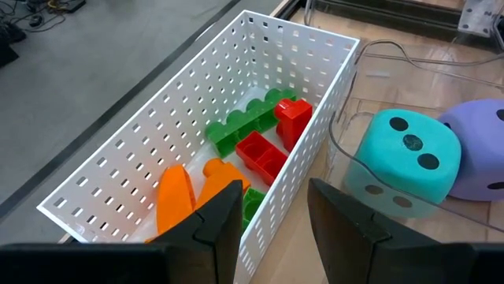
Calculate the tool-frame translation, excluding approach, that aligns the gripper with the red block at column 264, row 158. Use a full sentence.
The sideways and vertical offset from the gripper's axis to the red block at column 264, row 158 is 0.001 m right and 0.055 m down.
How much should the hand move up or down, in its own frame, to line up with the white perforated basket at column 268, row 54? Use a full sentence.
The up/down offset of the white perforated basket at column 268, row 54 from the tool axis, in gripper coordinates, is 0.053 m up.
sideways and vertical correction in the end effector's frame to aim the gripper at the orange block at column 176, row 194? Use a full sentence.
The in-plane displacement from the gripper axis to the orange block at column 176, row 194 amounts to 0.093 m left and 0.086 m down.
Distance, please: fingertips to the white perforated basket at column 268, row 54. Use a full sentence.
Measured at the fingertips, my distance to the white perforated basket is 0.263 m.
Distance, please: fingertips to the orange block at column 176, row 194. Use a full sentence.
Measured at the fingertips, my distance to the orange block at column 176, row 194 is 0.188 m.
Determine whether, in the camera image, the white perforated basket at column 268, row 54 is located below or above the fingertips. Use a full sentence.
The white perforated basket at column 268, row 54 appears above the fingertips in the camera image.
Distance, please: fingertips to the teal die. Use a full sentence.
Measured at the fingertips, my distance to the teal die is 0.174 m.
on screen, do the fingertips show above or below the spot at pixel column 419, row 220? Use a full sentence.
The fingertips appear above the spot at pixel column 419, row 220 in the image.
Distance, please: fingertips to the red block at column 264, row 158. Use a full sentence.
Measured at the fingertips, my distance to the red block at column 264, row 158 is 0.172 m.
